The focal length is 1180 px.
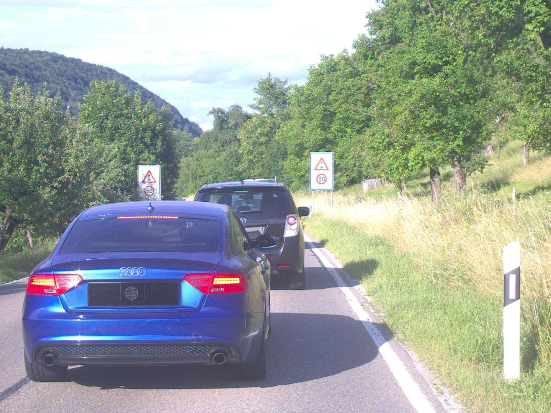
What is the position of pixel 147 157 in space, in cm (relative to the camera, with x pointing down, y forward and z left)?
(-289, 6949, 755)

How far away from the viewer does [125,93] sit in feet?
235

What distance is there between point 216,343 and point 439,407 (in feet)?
5.32

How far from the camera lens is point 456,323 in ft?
38.4

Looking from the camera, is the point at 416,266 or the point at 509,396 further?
the point at 416,266

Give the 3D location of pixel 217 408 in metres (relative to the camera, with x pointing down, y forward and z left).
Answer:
(1.37, 8.10, 0.40)

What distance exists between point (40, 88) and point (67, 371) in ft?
109

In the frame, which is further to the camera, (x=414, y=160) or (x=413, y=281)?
(x=414, y=160)

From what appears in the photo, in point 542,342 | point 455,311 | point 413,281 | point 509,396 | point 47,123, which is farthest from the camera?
point 47,123

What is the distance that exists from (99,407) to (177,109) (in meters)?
65.8

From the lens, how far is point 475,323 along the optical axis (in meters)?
11.1

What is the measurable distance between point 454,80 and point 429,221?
429 inches

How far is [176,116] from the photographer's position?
73.6m

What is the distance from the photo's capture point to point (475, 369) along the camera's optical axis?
9.47 metres

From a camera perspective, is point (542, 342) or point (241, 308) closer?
point (241, 308)

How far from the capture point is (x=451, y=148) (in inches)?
1389

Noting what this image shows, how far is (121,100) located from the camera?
7079cm

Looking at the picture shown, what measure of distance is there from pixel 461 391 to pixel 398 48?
33603 millimetres

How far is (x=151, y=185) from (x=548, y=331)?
2254 inches

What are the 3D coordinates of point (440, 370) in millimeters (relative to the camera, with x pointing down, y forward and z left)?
(1341, 9673, -1350)

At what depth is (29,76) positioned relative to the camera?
135 ft

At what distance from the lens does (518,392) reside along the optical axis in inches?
322

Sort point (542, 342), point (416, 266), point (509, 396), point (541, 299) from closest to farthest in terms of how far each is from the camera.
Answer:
point (509, 396), point (542, 342), point (541, 299), point (416, 266)
